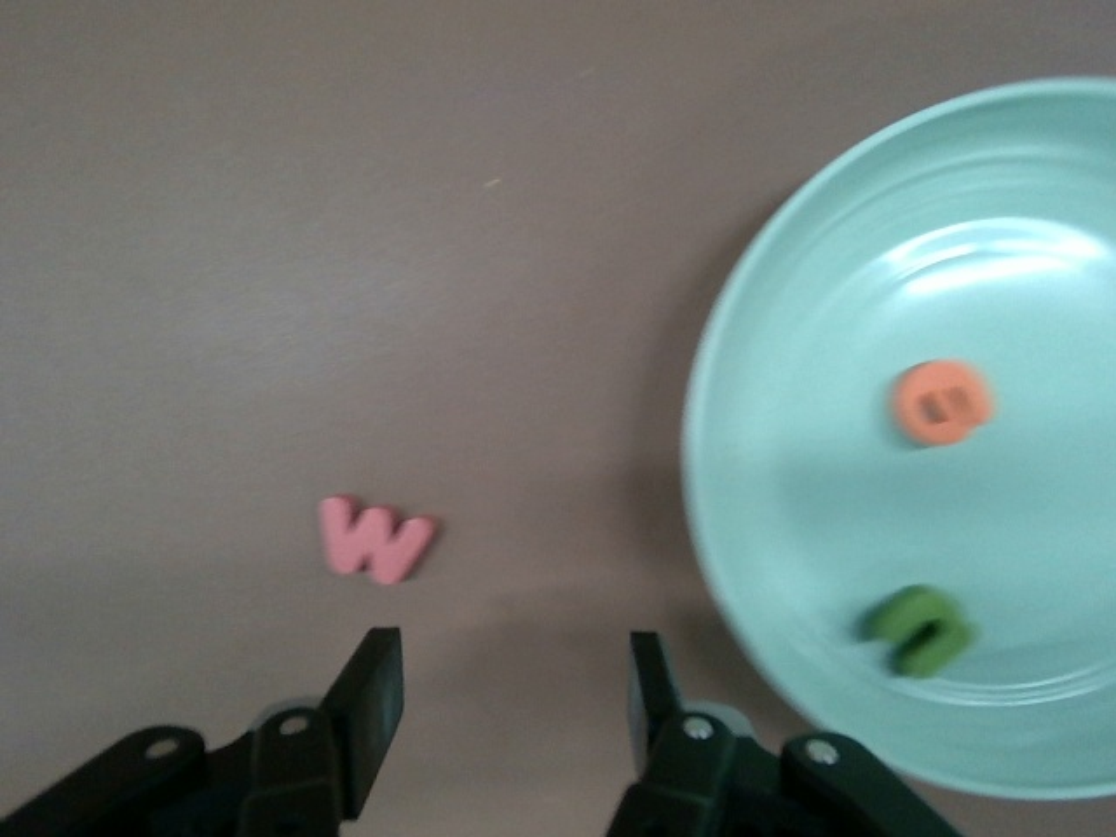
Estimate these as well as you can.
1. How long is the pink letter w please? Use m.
0.034
